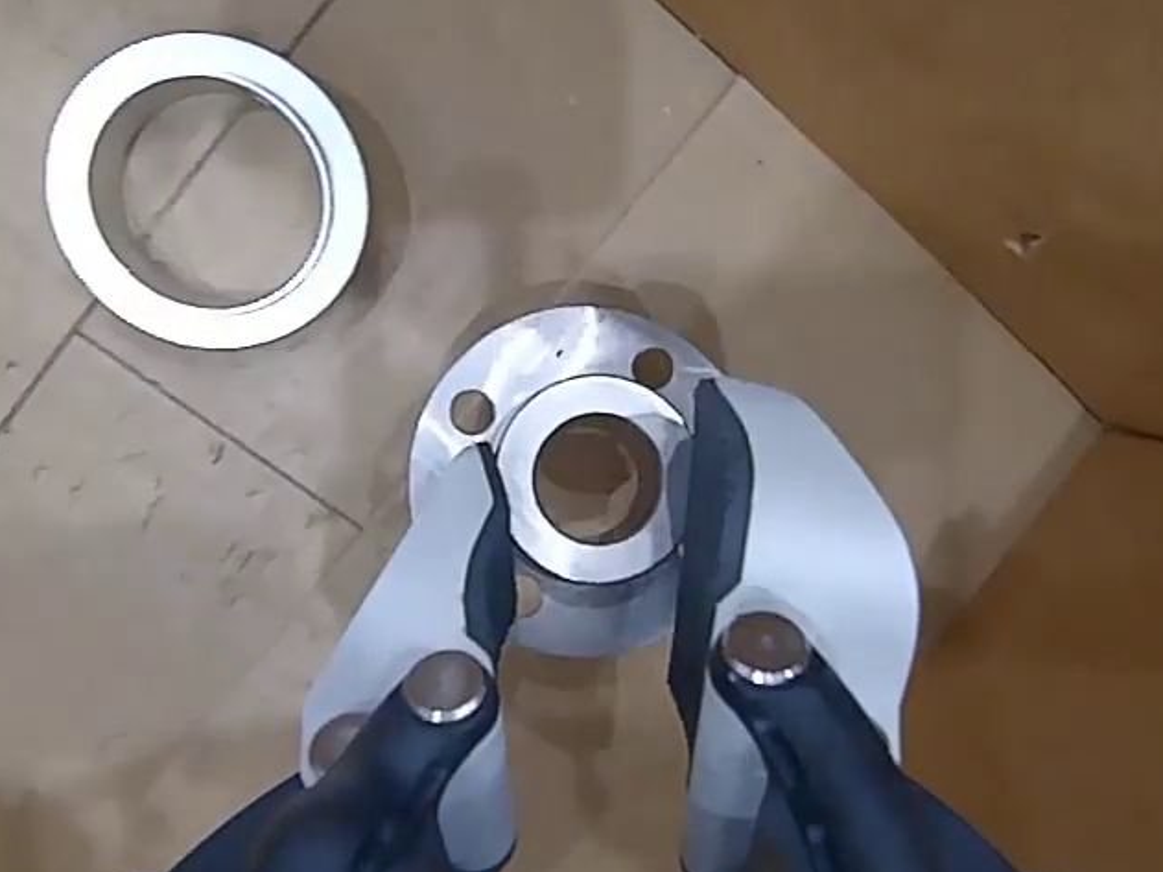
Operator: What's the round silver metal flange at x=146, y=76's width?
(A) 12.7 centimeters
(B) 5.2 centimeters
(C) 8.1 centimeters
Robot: (B)
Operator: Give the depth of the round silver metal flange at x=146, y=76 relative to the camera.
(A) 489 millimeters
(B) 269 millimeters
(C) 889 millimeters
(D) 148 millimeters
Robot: (D)
